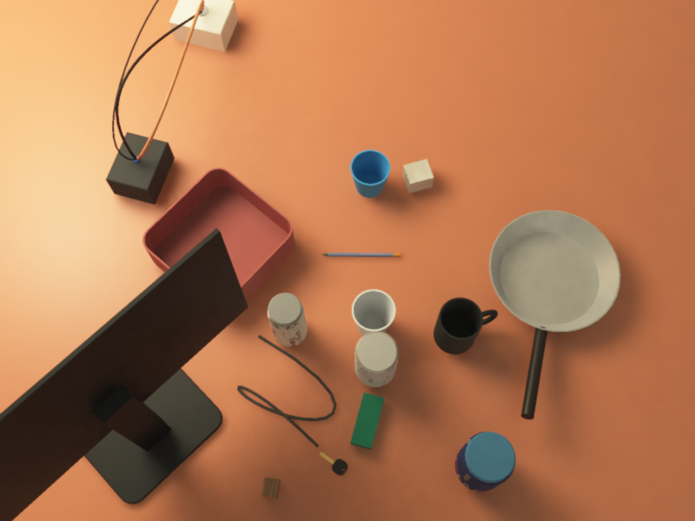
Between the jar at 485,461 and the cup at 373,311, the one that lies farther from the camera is the cup.
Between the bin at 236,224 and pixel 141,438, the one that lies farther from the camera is the bin at 236,224.
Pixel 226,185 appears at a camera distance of 1.59 m.
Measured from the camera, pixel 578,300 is 1.51 m away.
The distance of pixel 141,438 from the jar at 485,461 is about 0.56 m.
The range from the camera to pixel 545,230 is 1.56 m.
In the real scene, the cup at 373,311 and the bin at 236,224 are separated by 0.32 m, point to point.
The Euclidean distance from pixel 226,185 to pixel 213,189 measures 0.03 m.
